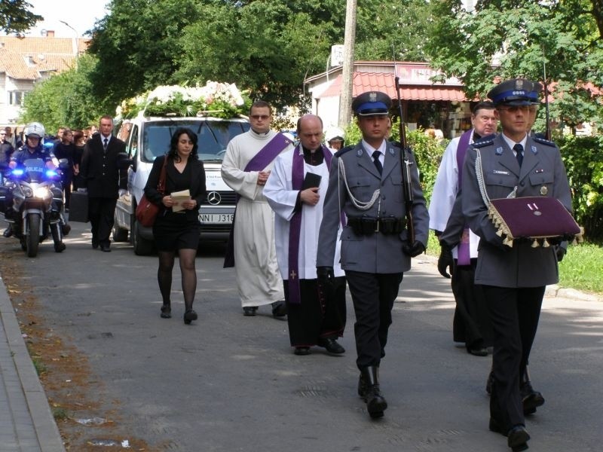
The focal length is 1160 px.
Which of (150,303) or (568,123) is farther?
(568,123)

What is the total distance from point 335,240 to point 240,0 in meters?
45.6

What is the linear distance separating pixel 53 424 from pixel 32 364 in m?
1.69

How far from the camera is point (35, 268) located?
1466 cm

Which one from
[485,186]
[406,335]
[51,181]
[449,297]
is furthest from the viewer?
[51,181]

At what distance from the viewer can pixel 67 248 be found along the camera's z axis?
17.2 meters

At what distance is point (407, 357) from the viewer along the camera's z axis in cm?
879

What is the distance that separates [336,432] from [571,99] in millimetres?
12302

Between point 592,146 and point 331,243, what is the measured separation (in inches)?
416

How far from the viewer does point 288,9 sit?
5156 centimetres

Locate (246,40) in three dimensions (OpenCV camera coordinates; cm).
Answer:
(-165, -561, 3494)

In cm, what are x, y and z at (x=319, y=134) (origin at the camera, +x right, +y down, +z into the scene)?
(13, -69, 873)

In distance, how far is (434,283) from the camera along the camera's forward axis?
13.9 metres

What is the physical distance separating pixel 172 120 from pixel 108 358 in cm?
880

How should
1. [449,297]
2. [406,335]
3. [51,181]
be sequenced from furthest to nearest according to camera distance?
[51,181] → [449,297] → [406,335]

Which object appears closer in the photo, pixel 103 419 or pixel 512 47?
pixel 103 419

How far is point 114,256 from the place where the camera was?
1619 centimetres

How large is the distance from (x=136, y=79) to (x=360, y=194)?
1611 inches

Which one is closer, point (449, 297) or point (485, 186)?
point (485, 186)

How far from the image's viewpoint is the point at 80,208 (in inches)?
658

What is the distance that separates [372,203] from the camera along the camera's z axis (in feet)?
22.6

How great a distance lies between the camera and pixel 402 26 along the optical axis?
72875 mm

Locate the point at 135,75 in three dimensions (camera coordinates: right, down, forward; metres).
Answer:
(-6.70, -6.06, 46.66)
